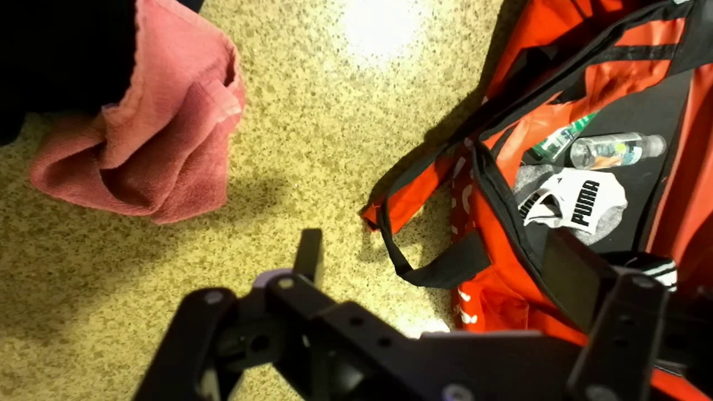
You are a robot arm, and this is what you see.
pink cloth position in the image ... 172,150
the speckled counter @ 335,167 depth (cm) ... 41
sock in frame ... Yes
